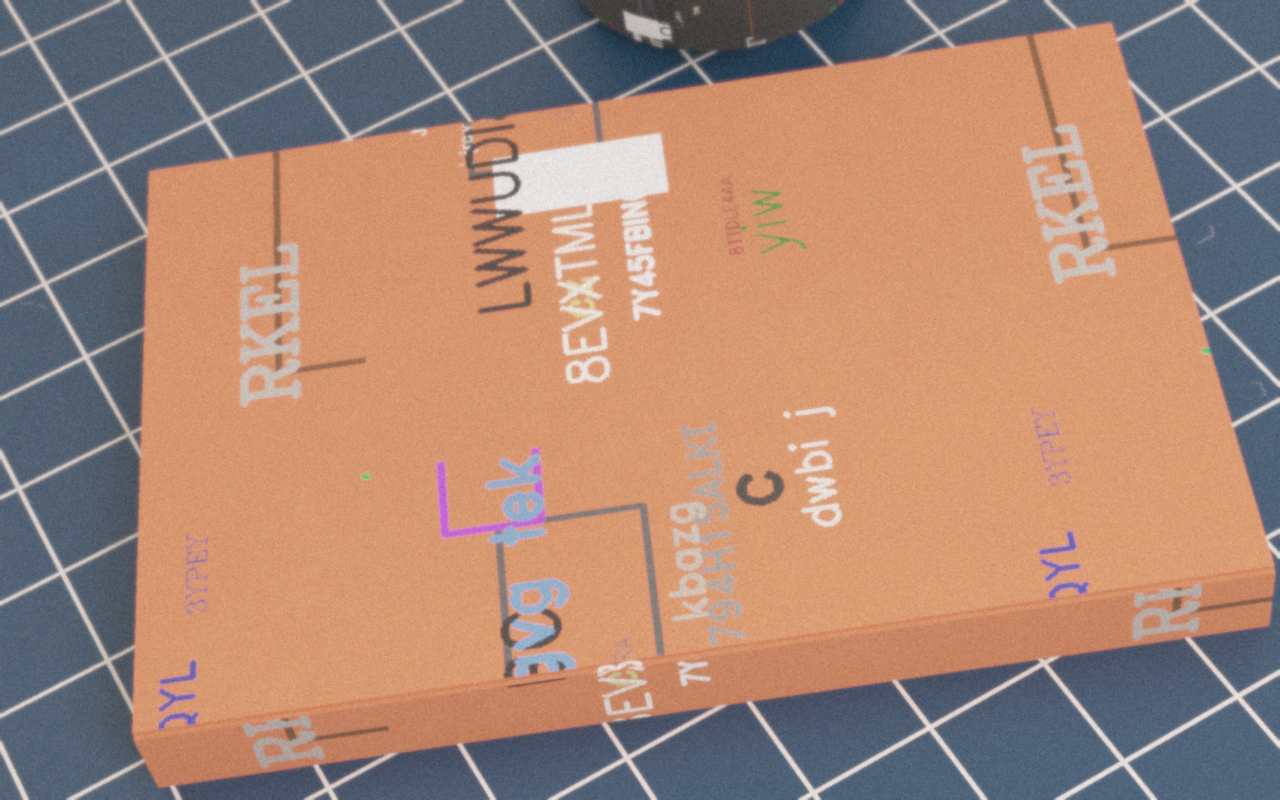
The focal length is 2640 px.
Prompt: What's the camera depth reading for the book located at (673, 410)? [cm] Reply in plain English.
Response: From the viewpoint of this photo, the book located at (673, 410) is 52.8 cm away.

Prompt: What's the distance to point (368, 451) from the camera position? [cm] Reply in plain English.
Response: Point (368, 451) has a depth from the camera of 53.1 cm.

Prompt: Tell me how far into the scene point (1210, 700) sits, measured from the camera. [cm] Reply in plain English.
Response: In camera coordinates, point (1210, 700) has a depth of 49.4 cm.

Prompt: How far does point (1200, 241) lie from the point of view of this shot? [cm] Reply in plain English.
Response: The estimated depth of point (1200, 241) from the camera is 56.3 cm.

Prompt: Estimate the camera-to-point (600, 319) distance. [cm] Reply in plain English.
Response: Looking through the camera, point (600, 319) is about 54.5 cm away.

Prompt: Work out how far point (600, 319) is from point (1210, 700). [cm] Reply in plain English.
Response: A string stretched from point (600, 319) to point (1210, 700) would measure 14.5 cm.

